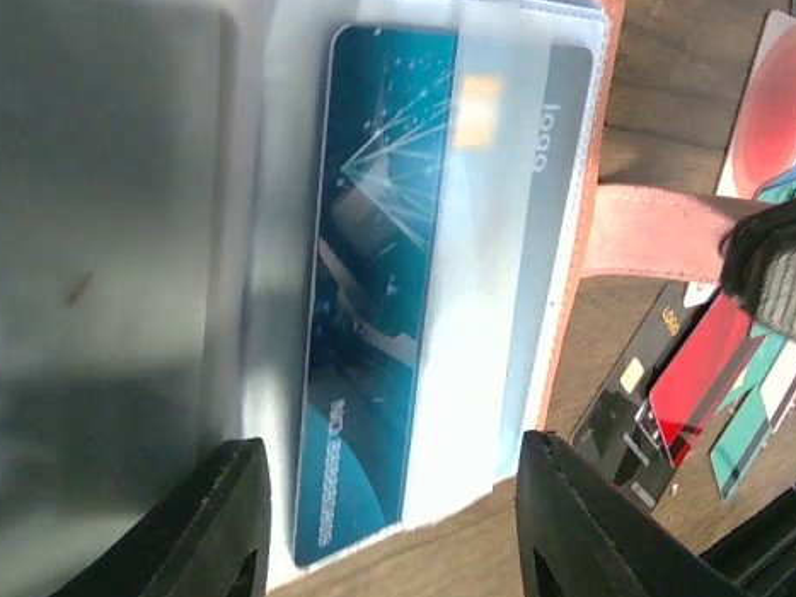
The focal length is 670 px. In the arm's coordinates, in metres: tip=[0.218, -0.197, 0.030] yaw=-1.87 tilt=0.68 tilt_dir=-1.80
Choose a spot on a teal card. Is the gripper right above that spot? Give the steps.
Teal card: at (377, 260)
Spot straight below the gripper: (342, 431)
Offset right in the picture ≈ 0.007 m
Offset up in the picture ≈ 0.028 m
Picture right, in the arm's axes = (cos(yaw), sin(yaw)) = (cos(-1.87), sin(-1.87)) = (-0.295, -0.956)
Picture up, in the arm's axes = (-sin(yaw), cos(yaw)) = (0.956, -0.295)
Move = offset right × picture right + offset up × picture up = 0.007 × (-0.295, -0.956) + 0.028 × (0.956, -0.295) = (0.025, -0.015) m
Target = tip + move = (0.218, -0.197) + (0.025, -0.015) = (0.243, -0.212) m
Length of the move = √(0.025² + (-0.015)²) = 0.029 m
Lined up (within 0.02 m)? 0.029 ≥ 0.02, so no
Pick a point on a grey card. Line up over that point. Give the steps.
Grey card: at (549, 186)
Spot straight below the gripper: (342, 431)
Offset right in the picture ≈ 0.046 m
Offset up in the picture ≈ 0.031 m
Picture right, in the arm's axes = (cos(yaw), sin(yaw)) = (cos(-1.87), sin(-1.87)) = (-0.295, -0.956)
Picture up, in the arm's axes = (-sin(yaw), cos(yaw)) = (0.956, -0.295)
Move = offset right × picture right + offset up × picture up = 0.046 × (-0.295, -0.956) + 0.031 × (0.956, -0.295) = (0.016, -0.053) m
Target = tip + move = (0.218, -0.197) + (0.016, -0.053) = (0.234, -0.250) m
Length of the move = √(0.016² + (-0.053)²) = 0.055 m
Lined up to begin with (within 0.02 m)? 0.055 ≥ 0.02, so no
